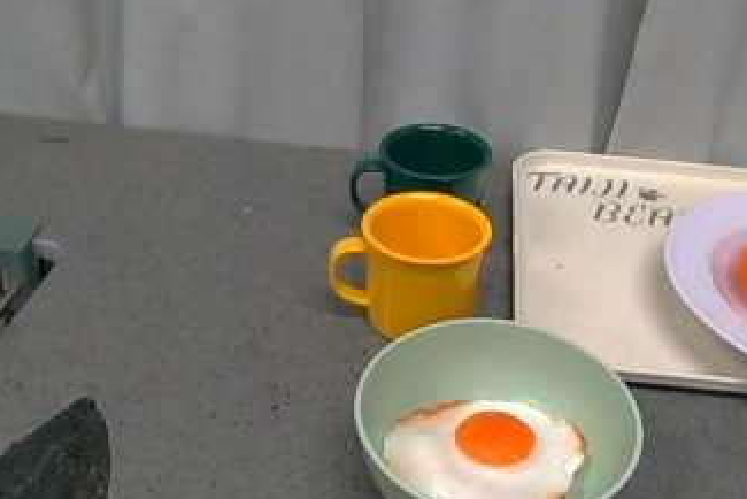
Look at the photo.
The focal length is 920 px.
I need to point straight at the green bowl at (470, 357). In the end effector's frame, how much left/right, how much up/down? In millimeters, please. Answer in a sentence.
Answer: Move 28 mm to the right and 217 mm down.
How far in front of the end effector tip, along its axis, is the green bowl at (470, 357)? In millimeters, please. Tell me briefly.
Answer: 317 mm along the approach axis.
